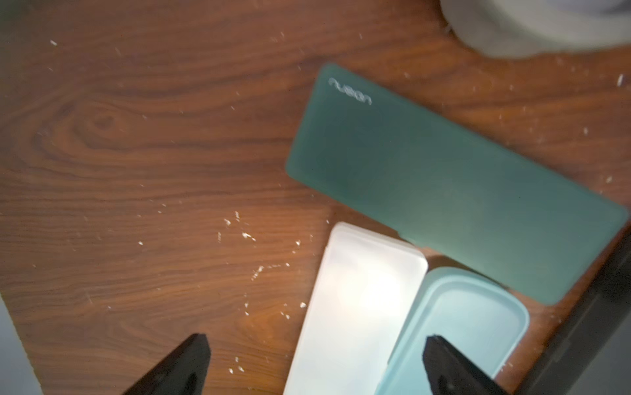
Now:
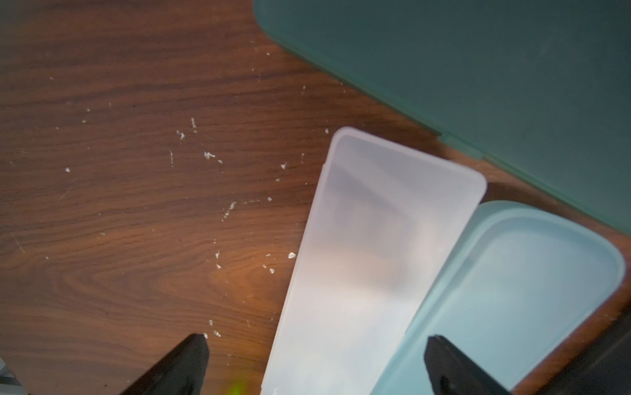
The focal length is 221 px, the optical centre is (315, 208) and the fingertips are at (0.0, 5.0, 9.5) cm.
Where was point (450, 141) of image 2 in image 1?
[403, 236]
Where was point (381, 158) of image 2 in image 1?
[363, 245]
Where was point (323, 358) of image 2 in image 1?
[327, 387]
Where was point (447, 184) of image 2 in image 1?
[403, 261]
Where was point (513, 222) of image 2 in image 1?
[452, 285]
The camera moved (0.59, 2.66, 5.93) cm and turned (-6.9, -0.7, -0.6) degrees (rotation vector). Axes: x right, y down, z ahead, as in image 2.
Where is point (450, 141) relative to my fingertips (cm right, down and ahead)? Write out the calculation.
Match in image 1: (403, 236)
Lens distortion: small, but non-square pixels can throw off triangulation
Depth ≈ 9.3 cm
Right of the camera = (x − centre x) × depth / focal length = (450 − 315) × 9.3 / 221 = 5.7 cm
Down from the camera = (y − centre y) × depth / focal length = (141 − 208) × 9.3 / 221 = -2.8 cm
From the fingertips = (right, down, depth) − fingertips = (5.7, -2.8, 9.3) − (0.0, 5.0, 9.5) = (5.7, -7.8, -0.2) cm
Would the fingertips close on that exact spot? no
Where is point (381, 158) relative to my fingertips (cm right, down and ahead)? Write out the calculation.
Match in image 1: (363, 245)
Lens distortion: small, but non-square pixels can throw off triangulation
Depth ≈ 9.8 cm
Right of the camera = (x − centre x) × depth / focal length = (381 − 315) × 9.8 / 221 = 2.9 cm
Down from the camera = (y − centre y) × depth / focal length = (158 − 208) × 9.8 / 221 = -2.2 cm
From the fingertips = (right, down, depth) − fingertips = (2.9, -2.2, 9.8) − (0.0, 5.0, 9.5) = (2.9, -7.2, 0.3) cm
Would the fingertips close on that exact spot? no
